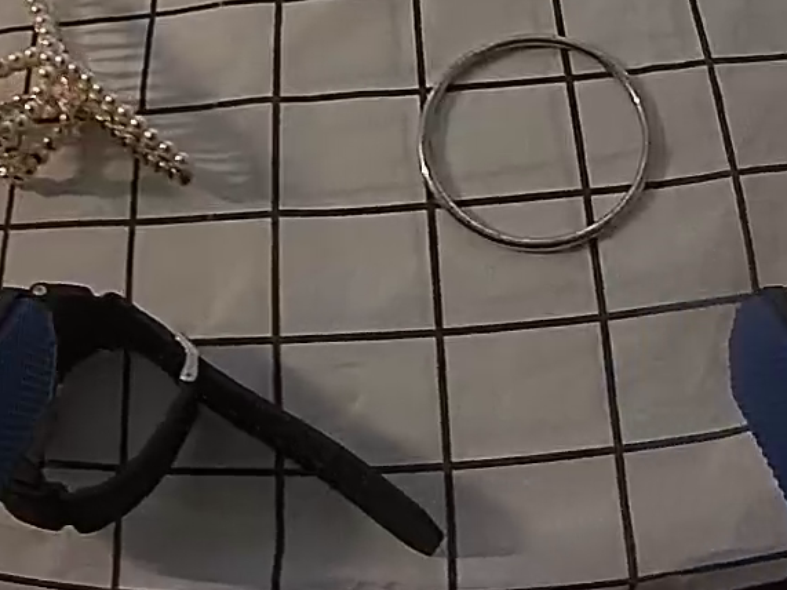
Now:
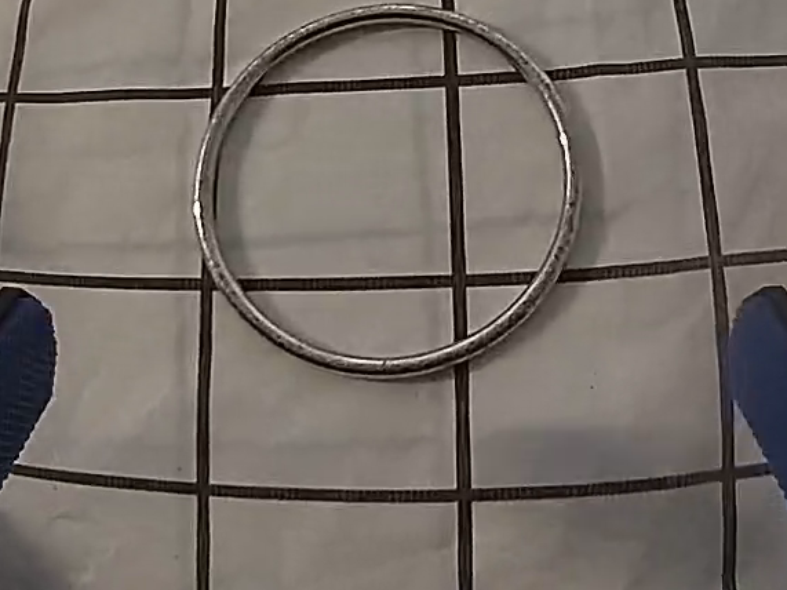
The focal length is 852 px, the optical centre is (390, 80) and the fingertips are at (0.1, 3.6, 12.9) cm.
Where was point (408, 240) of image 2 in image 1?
[553, 169]
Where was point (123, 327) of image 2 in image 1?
[374, 238]
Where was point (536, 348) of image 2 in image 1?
[635, 227]
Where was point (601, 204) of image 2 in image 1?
[664, 144]
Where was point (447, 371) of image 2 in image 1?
[584, 244]
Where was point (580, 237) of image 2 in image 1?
[654, 164]
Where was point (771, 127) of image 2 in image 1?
[761, 96]
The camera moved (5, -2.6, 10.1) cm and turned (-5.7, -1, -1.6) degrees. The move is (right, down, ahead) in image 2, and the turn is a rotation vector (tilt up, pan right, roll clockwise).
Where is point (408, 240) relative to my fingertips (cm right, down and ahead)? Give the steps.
Same point in image 1: (553, 169)
Lens distortion: small
With the camera's turn undone = (553, 169) rotated by (5.7, 1, 1.6) degrees = (566, 89)
Parallax in x = 566 - 408 = 158 px
Pixels from centre = 566 - 390 = 176 px
Depth = (focal length * move right - pixels from centre * move ahead) / parallax = (852 * 5 - 176 * 10.1) / 158 = (4260 - 1777.6) / 158 = 2482.4 / 158 = 15.7 cm
Right of the camera = (x - centre x) * depth / focal length = (408 - 390) * 15.7 / 852 = 0.3 cm
Down from the camera = (y - centre y) * depth / focal length = (240 - 80) * 15.7 / 852 = 2.9 cm
Offset = (right, down, depth) - fingertips = (0.3, 2.9, 15.7) - (0.1, 3.6, 12.9) = (0.2, -0.7, 2.8) cm
Between the fingers? no
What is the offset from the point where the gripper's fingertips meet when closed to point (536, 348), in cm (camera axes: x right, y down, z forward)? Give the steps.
Same point in image 1: (635, 227)
Lens distortion: small
With the camera's turn undone = (635, 227) rotated by (5.7, 1, 1.6) degrees = (645, 148)
Parallax in y = 148 - 348 = -200 px
Pixels from centre = 148 - 80 = 68 px
Depth = (focal length * move down - pixels from centre * move ahead) / parallax = (852 * (-2.6) - 68 * 10.1) / (-200) = (-2215.2 - 686.8) / (-200) = -2902 / (-200) = 14.5 cm
Right of the camera ~ 2.6 cm
Down from the camera ~ 4.8 cm
Offset = (right, down, depth) - fingertips = (2.6, 4.8, 14.5) - (0.1, 3.6, 12.9) = (2.5, 1.2, 1.6) cm
Between the fingers? maybe
